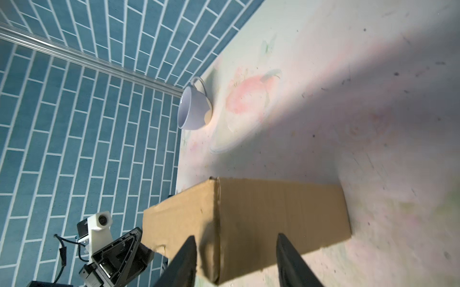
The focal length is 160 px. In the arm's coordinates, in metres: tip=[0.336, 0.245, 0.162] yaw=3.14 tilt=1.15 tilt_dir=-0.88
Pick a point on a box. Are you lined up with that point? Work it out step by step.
Box: at (235, 213)
Where the gripper would land if lowered vertically: (233, 240)
Gap right in the picture: about 0.004 m
Gap up in the picture: about 0.014 m
Picture right, in the arm's axes = (cos(yaw), sin(yaw)) = (cos(3.14), sin(3.14)) = (-1.000, 0.002)
Picture up, in the arm's axes = (-sin(yaw), cos(yaw)) = (-0.002, -1.000)
Move = gap right * picture right + gap up * picture up = 0.004 * (-1.000, 0.002) + 0.014 * (-0.002, -1.000) = (-0.004, -0.014) m
Goal = tip + move = (0.336, 0.245) + (-0.004, -0.014) = (0.332, 0.231) m
Distance to move = sqrt((-0.004)^2 + (-0.014)^2) = 0.015 m
Lined up (within 0.02 m)? 0.015 < 0.02, so yes
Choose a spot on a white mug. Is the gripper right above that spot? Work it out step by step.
White mug: at (195, 108)
Where the gripper would land if lowered vertically: (233, 240)
Gap right in the picture: about -0.296 m
Gap up in the picture: about 0.258 m
Picture right, in the arm's axes = (cos(yaw), sin(yaw)) = (cos(3.14), sin(3.14)) = (-1.000, 0.002)
Picture up, in the arm's axes = (-sin(yaw), cos(yaw)) = (-0.002, -1.000)
Move = gap right * picture right + gap up * picture up = -0.296 * (-1.000, 0.002) + 0.258 * (-0.002, -1.000) = (0.295, -0.259) m
Goal = tip + move = (0.336, 0.245) + (0.295, -0.259) = (0.631, -0.014) m
Distance to move = sqrt(0.295^2 + (-0.259)^2) = 0.393 m
Lined up (within 0.02 m)? 0.393 >= 0.02, so no
